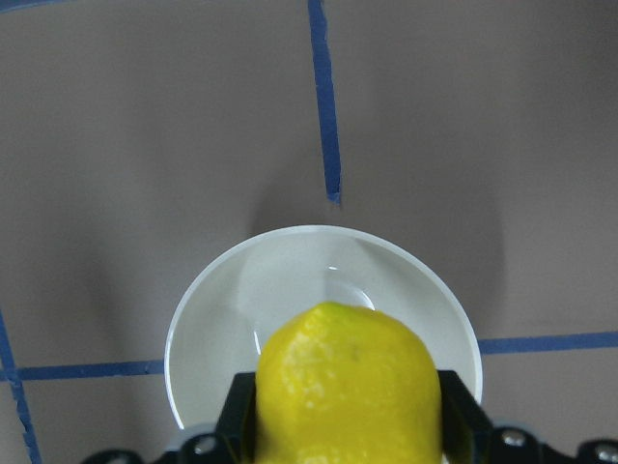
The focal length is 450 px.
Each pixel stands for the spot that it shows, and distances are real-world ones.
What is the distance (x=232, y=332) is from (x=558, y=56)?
239mm

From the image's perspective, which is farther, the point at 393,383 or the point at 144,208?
the point at 144,208

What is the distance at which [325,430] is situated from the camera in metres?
0.119

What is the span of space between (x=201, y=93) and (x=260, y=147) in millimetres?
47

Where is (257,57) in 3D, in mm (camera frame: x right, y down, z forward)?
(-31, -101, 259)

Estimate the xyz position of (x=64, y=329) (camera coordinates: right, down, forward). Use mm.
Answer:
(-170, 67, 308)

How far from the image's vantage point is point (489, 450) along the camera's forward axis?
0.346 feet

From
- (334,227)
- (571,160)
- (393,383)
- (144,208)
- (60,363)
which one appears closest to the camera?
(393,383)

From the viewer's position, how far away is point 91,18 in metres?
0.266

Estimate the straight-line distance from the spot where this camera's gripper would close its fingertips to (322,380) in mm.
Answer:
42

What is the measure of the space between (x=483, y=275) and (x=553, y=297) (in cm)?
4.3

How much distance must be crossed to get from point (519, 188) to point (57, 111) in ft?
0.928

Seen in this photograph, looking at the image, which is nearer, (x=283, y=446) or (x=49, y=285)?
(x=283, y=446)

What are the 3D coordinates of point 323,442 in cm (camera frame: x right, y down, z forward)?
(0.3, 5.6, 11.9)

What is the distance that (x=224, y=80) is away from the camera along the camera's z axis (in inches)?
10.39

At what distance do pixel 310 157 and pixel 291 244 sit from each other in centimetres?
5.6

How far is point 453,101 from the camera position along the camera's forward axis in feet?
0.824

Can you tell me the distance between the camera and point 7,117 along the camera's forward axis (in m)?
0.284

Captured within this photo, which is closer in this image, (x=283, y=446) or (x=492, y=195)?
(x=283, y=446)

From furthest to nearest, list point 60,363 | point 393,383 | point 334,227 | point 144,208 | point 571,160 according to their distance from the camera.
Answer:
point 60,363 → point 144,208 → point 571,160 → point 334,227 → point 393,383

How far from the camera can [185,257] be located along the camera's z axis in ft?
0.944

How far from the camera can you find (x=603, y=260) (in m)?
0.258

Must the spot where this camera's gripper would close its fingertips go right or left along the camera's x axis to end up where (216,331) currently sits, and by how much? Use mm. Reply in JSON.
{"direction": "left", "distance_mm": 65}

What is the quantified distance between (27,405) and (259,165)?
9.71 inches

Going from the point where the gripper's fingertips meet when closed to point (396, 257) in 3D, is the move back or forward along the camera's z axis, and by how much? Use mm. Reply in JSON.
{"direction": "forward", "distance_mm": 46}

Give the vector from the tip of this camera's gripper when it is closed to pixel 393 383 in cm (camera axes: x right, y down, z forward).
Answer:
(1.1, -1.6, -3.7)

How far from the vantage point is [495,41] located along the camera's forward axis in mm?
243
